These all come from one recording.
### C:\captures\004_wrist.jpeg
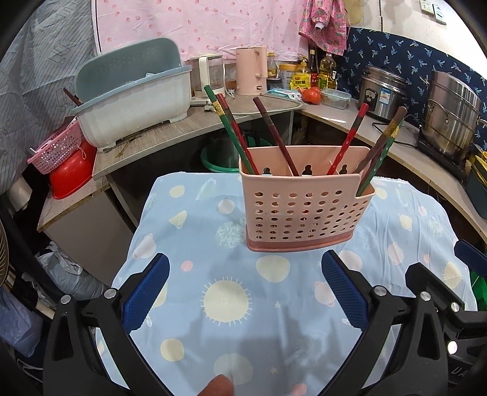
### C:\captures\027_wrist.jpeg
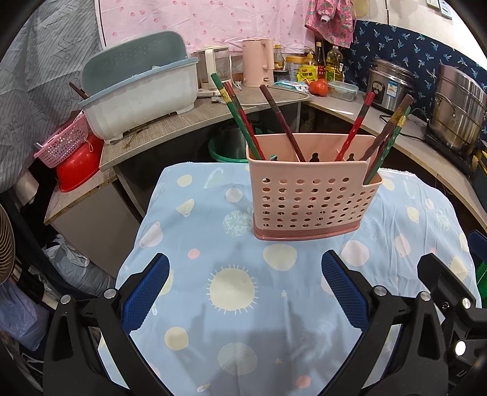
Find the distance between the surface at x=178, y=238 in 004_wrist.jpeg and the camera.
The surface at x=178, y=238 in 004_wrist.jpeg sits about 30.1 centimeters away.
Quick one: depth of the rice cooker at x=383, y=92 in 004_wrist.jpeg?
Estimated at 56.7 centimeters.
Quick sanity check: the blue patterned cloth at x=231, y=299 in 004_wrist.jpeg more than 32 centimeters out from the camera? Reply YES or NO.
NO.
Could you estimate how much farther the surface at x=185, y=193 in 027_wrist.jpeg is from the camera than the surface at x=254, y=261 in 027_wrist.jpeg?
Something like 10.4 centimeters.
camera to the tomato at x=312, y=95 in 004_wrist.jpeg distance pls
Approximately 75.0 centimeters.
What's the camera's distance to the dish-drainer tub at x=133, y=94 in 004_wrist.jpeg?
I'd say 40.9 centimeters.
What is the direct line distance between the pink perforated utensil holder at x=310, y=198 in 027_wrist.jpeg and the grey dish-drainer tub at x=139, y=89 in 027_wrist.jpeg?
About 53.2 centimeters apart.
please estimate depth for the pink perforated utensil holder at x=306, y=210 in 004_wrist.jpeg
Depth: 22.3 centimeters.
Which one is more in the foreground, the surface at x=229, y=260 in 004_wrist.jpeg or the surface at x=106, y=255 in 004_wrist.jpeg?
The closer one is the surface at x=229, y=260 in 004_wrist.jpeg.
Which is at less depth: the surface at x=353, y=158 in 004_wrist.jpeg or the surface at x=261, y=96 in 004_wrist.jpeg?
That's the surface at x=353, y=158 in 004_wrist.jpeg.
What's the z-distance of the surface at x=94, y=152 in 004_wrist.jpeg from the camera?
The camera is 51.6 centimeters from the surface at x=94, y=152 in 004_wrist.jpeg.
